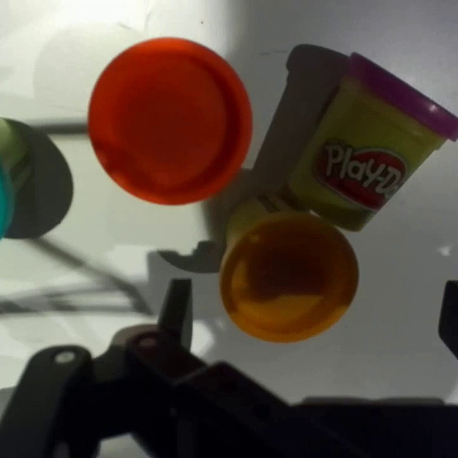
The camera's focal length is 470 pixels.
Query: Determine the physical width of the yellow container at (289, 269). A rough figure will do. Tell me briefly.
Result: To grasp the yellow container at (289, 269), the gripper must open about 5 cm.
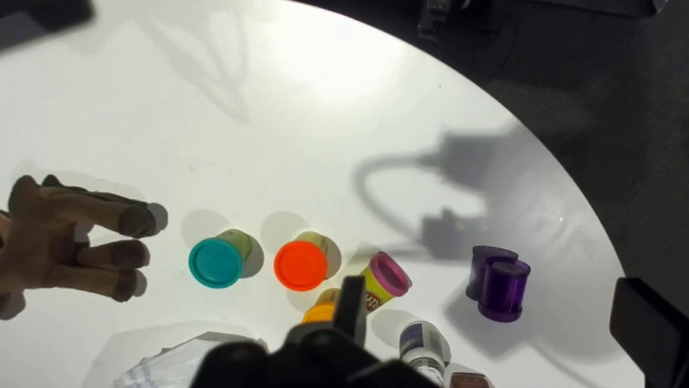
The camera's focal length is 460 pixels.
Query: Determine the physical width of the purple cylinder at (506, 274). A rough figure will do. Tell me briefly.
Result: To grasp the purple cylinder at (506, 274), the gripper must open about 4 cm.
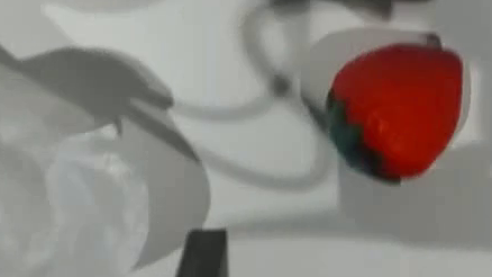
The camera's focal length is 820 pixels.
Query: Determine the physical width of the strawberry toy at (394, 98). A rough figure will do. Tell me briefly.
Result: To grasp the strawberry toy at (394, 98), the gripper must open about 4 cm.
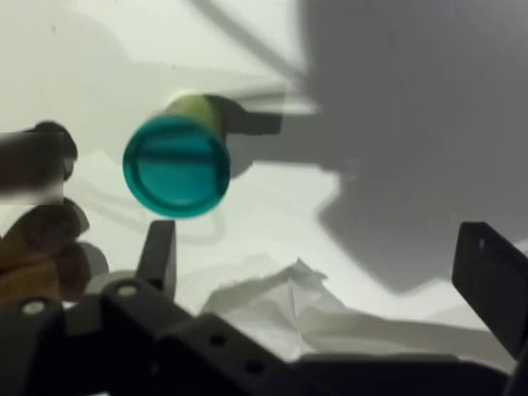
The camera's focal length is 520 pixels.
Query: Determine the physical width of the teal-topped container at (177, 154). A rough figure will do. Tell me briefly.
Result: To grasp the teal-topped container at (177, 154), the gripper must open about 5 cm.
